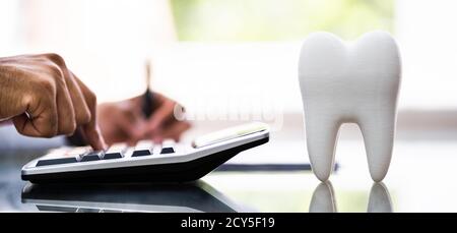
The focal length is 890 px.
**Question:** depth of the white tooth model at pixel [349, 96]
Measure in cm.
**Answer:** 67.1

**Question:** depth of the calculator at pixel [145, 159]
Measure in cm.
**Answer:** 69.2

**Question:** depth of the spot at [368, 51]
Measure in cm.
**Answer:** 66.5

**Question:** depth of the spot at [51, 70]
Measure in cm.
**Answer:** 75.8

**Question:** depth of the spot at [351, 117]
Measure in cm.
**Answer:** 67.7

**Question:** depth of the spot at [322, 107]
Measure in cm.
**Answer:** 67.7

